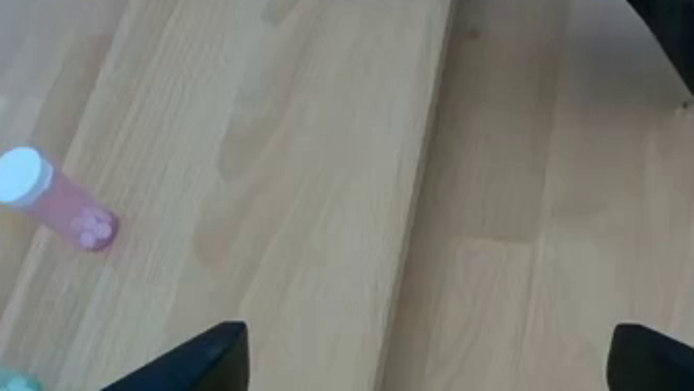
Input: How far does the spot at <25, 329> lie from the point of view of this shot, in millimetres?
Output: 329 millimetres.
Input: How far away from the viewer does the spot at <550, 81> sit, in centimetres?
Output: 36.7 centimetres.
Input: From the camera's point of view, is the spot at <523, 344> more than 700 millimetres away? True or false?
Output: False.
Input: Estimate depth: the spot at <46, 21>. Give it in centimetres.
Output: 49.6 centimetres.
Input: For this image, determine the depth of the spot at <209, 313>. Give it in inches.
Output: 12.1 inches.
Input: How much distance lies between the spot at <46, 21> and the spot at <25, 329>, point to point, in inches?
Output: 10.2 inches.
